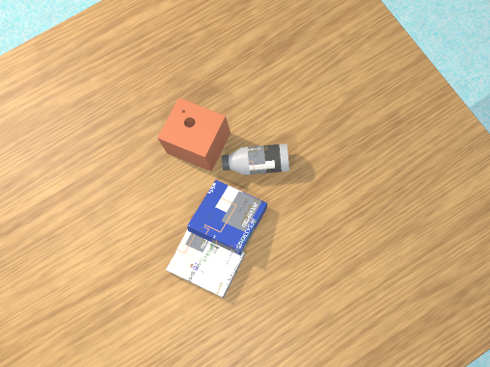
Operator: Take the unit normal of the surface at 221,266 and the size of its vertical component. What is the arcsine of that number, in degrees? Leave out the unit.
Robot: 90
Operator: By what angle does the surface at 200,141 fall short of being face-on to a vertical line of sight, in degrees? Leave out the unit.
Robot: 0
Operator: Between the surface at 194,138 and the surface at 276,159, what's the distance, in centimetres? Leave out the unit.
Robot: 16
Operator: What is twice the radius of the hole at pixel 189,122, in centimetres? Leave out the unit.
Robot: 2
